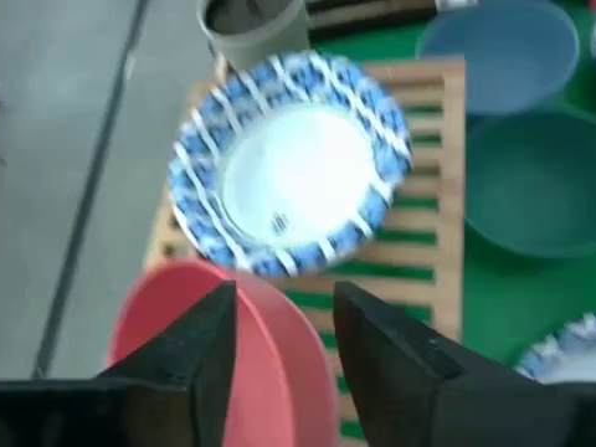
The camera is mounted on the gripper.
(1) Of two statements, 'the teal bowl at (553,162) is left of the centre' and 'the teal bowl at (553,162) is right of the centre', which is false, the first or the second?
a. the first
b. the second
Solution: a
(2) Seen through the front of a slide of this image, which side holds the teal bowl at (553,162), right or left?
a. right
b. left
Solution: a
